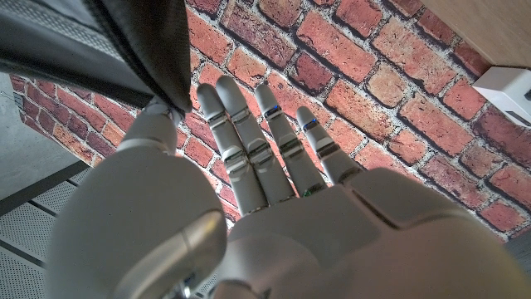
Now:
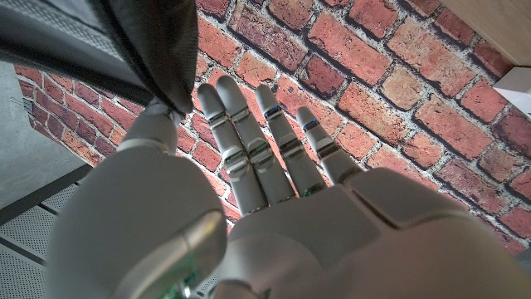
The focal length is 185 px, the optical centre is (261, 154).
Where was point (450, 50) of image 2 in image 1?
[433, 49]
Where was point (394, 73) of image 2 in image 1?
[379, 71]
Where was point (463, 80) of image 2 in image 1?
[445, 79]
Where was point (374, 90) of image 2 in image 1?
[360, 88]
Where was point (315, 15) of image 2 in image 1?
[304, 13]
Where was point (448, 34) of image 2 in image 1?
[430, 34]
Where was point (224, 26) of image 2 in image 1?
[216, 22]
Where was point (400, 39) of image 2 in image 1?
[385, 38]
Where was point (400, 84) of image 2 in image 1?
[385, 81]
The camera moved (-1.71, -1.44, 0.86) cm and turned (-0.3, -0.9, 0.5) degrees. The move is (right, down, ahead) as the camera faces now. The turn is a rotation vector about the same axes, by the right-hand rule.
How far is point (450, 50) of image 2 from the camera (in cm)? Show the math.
In image 1: (433, 49)
Lens distortion: small, but non-square pixels can throw off triangulation
Depth: about 36.9 cm
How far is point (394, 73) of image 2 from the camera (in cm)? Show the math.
In image 1: (379, 71)
Lens distortion: small, but non-square pixels can throw off triangulation
Depth: about 39.4 cm
